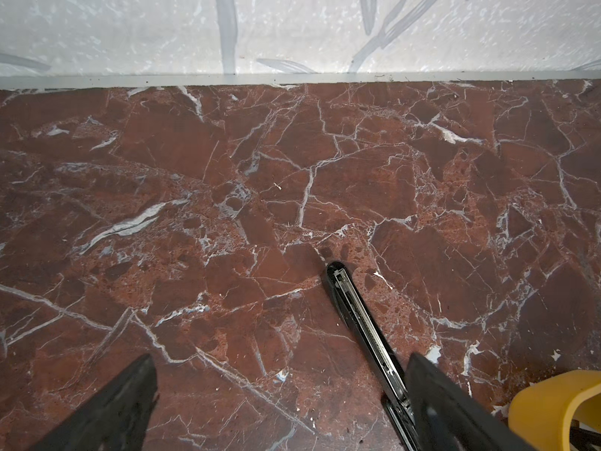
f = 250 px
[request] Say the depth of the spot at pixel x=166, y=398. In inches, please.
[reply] About 9.2 in.
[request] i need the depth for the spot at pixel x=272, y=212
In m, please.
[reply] Estimated at 0.313 m.
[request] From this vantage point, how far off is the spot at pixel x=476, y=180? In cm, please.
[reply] Close to 39.0 cm.
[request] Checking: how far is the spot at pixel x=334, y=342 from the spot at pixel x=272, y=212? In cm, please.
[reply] I get 15.6 cm.
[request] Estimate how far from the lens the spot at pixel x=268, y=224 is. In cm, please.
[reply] Maybe 30.7 cm.
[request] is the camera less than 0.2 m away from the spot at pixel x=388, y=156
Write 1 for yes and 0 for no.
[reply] 0
